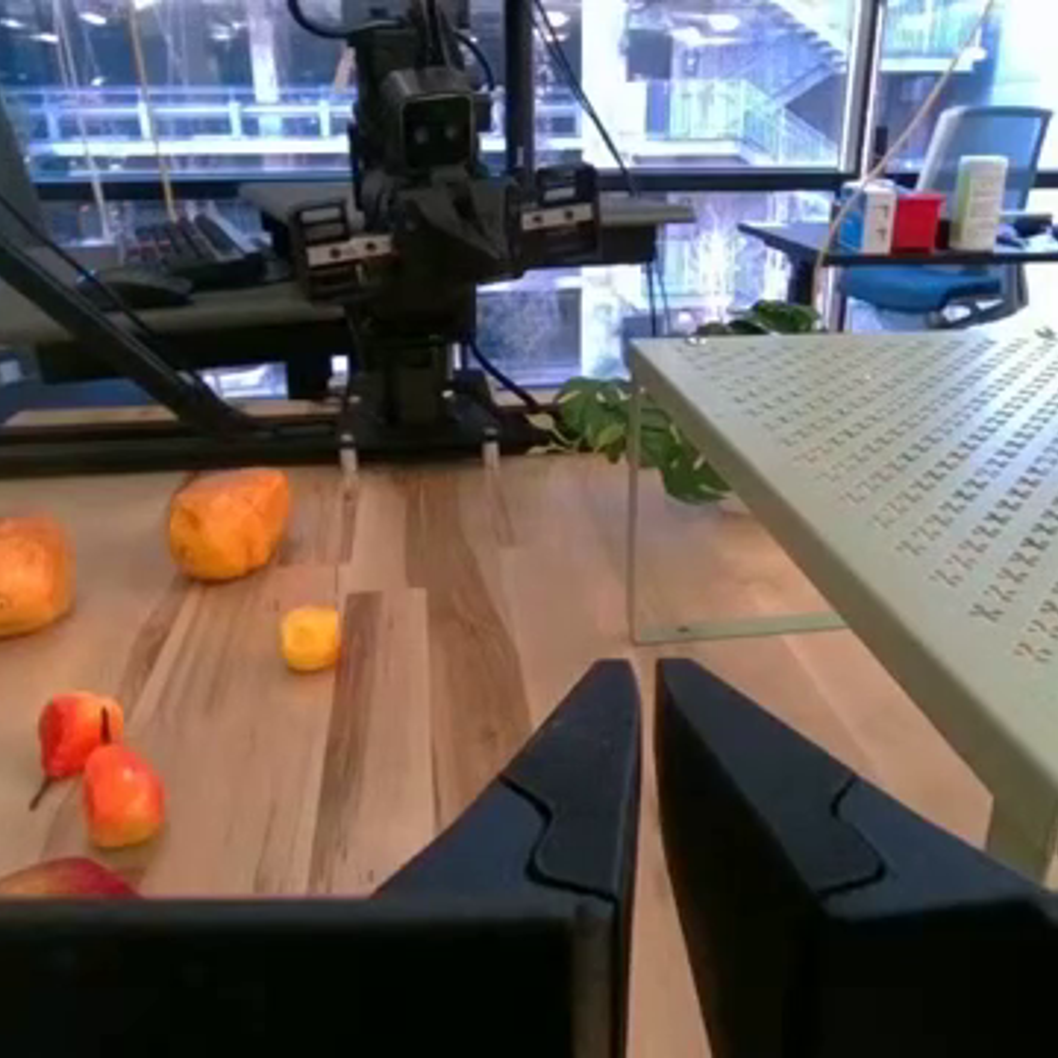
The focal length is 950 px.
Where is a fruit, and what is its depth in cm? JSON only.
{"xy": [230, 509], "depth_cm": 53.4}
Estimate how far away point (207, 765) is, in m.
0.389
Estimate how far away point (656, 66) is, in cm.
335.1
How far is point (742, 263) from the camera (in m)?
3.630
